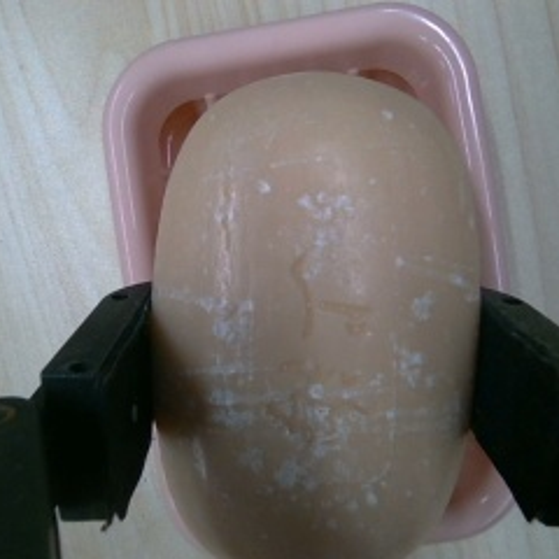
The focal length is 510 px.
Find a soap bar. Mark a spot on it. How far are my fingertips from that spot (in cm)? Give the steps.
Where the fingertips would meet: pixel (297, 308), depth ≈ 11.2 cm
Soap bar: pixel (315, 276), depth ≈ 6.8 cm
Forward = object depth - fingertip depth = 6.8 - 11.2 = -4.4 cm
Right of the fingertips ≈ -0.1 cm
Down from the fingertips ≈ -0.7 cm
Distance = √(forward² + right² + down²) = √((-4.4)² + (-0.1)² + (-0.7)²) = 4.5 cm
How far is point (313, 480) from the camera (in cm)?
7.0
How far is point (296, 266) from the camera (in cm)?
6.8
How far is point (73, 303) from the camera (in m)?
0.151
